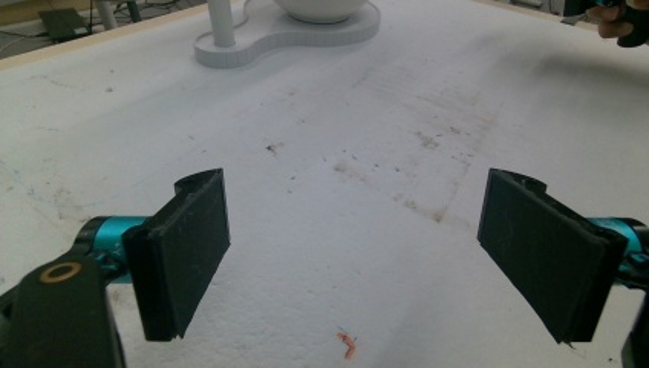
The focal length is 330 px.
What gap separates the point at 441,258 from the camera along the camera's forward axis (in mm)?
178

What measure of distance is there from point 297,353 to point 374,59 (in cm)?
29.9

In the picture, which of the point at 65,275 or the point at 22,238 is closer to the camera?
the point at 65,275

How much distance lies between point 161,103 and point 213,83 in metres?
0.049

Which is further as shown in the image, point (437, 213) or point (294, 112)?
point (294, 112)

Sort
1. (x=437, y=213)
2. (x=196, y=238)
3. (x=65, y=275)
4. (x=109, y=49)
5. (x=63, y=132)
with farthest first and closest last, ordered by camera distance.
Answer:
1. (x=109, y=49)
2. (x=63, y=132)
3. (x=437, y=213)
4. (x=196, y=238)
5. (x=65, y=275)

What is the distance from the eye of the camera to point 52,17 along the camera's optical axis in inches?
69.51

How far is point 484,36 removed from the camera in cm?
42.2

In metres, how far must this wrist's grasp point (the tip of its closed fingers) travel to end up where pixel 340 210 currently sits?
0.084

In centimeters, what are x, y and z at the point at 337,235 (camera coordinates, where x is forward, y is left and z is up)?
(18.4, -0.7, -2.8)

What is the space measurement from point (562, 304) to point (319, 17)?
0.358m

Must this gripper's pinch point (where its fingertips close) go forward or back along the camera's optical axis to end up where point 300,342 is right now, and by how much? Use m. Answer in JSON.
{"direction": "forward", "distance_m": 0.029}

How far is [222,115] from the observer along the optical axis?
25.7cm

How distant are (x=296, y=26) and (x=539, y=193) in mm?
338

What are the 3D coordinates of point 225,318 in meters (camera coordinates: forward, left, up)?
(0.147, 0.044, -0.060)

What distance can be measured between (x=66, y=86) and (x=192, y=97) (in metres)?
0.105

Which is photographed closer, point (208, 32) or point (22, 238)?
point (22, 238)

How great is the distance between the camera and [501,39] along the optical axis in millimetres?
420

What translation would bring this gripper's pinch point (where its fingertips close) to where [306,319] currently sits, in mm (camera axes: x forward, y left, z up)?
(36, 18, -54)

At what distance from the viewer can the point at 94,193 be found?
0.193 metres

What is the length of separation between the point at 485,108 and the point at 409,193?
0.468ft

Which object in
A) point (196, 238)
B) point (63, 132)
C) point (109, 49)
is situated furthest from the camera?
point (109, 49)

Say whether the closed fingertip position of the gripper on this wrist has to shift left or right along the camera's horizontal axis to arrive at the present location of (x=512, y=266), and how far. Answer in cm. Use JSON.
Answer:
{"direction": "right", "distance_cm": 4.1}

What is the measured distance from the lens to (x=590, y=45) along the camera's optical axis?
16.83 inches

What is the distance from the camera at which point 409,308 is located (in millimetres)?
156

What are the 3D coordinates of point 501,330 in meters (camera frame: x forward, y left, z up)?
(0.152, -0.081, -0.067)

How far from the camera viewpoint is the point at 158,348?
0.136m
